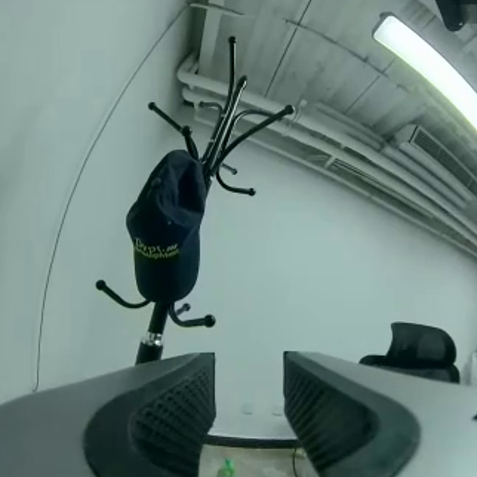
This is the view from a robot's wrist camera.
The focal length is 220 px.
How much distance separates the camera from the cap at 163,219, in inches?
About 13.7 in.
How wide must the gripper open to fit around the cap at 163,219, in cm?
About 12.8 cm.
